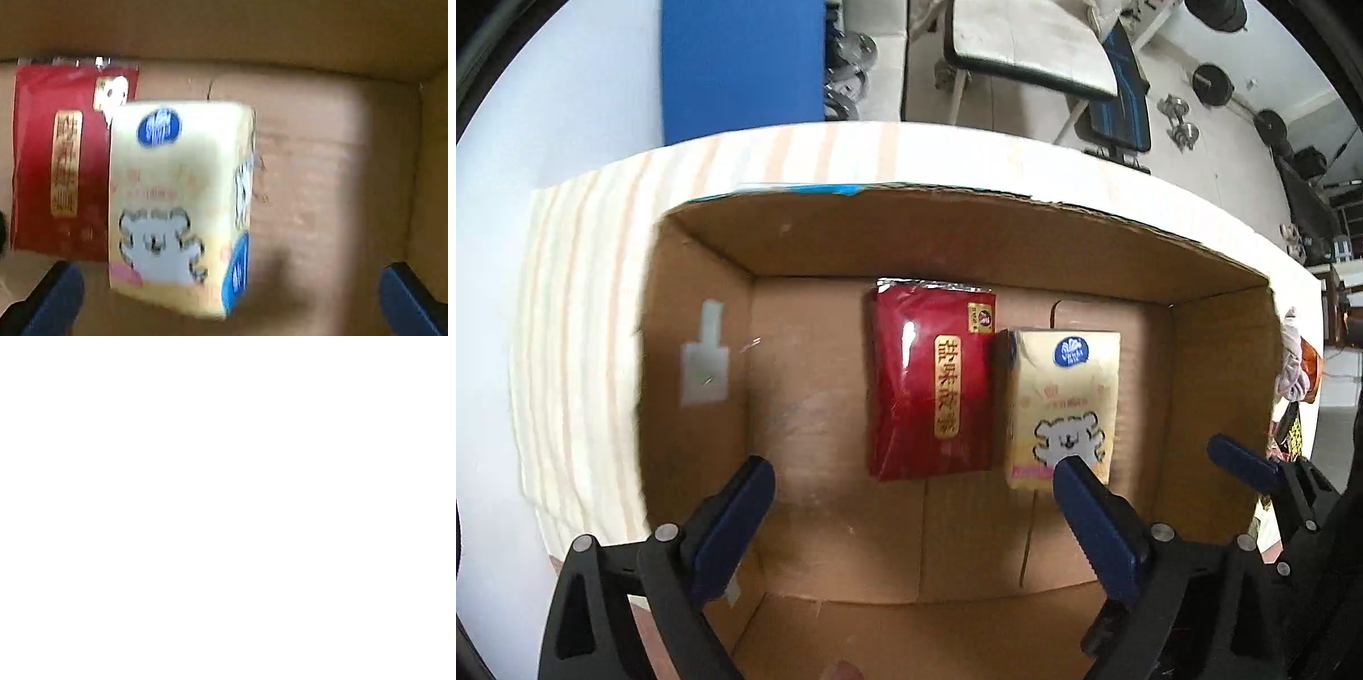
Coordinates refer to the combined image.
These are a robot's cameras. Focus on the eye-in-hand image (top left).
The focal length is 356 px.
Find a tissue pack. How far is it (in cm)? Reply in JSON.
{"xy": [181, 204], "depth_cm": 16.1}
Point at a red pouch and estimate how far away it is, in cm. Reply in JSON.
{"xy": [60, 169], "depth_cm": 19.6}
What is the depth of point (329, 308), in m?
0.206
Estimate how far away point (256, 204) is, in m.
0.209
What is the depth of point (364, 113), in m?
0.199
